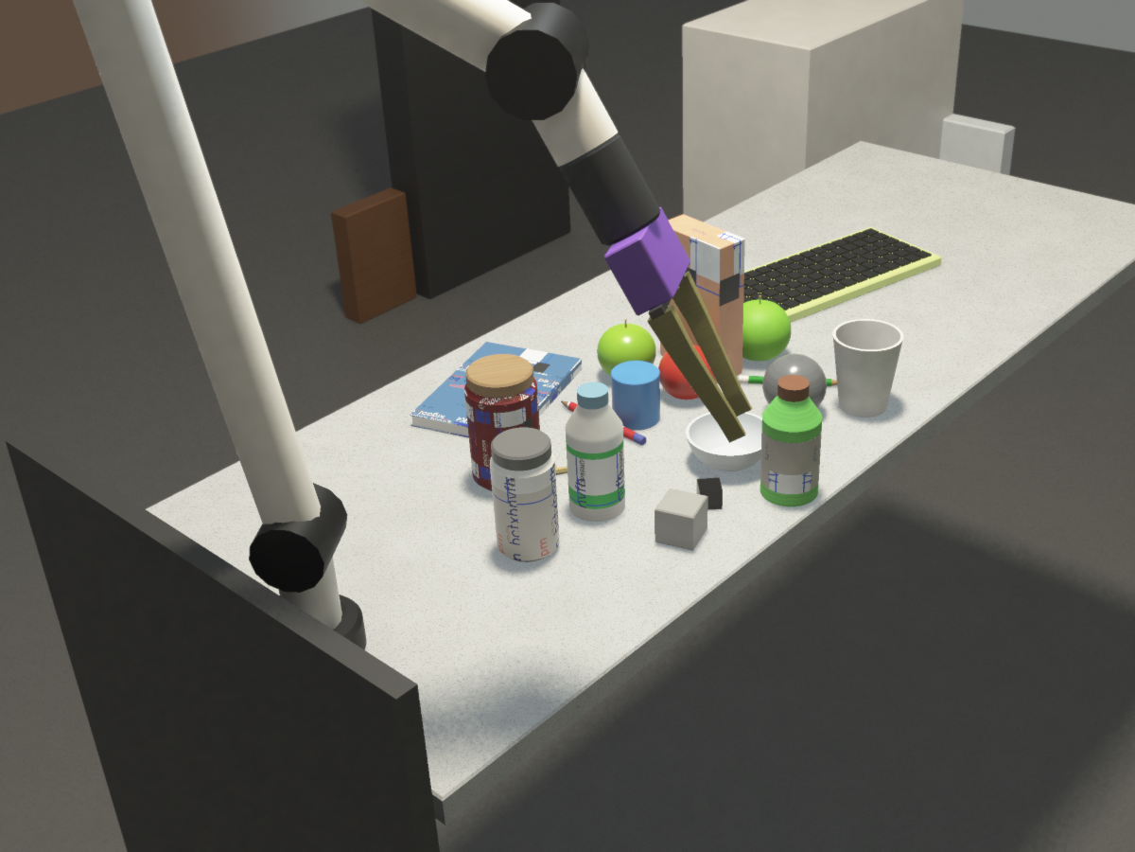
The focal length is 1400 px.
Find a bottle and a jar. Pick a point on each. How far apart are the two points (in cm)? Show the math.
Bottle: at (791, 445), depth ≈ 134.7 cm
Jar: at (524, 494), depth ≈ 127.9 cm
Gap in the image plane ≈ 25.8 cm
Depth gap = 134.7 - 127.9 = 6.8 cm
Total distance = sqrt(gap in the image plane^2 + depth gap^2) = sqrt(25.8^2 + 6.8^2) = 26.7 cm
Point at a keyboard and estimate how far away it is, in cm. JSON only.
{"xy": [836, 272], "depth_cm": 180.2}
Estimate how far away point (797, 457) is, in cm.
135.4
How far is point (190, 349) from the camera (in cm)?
369.0
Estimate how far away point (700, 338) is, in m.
1.070
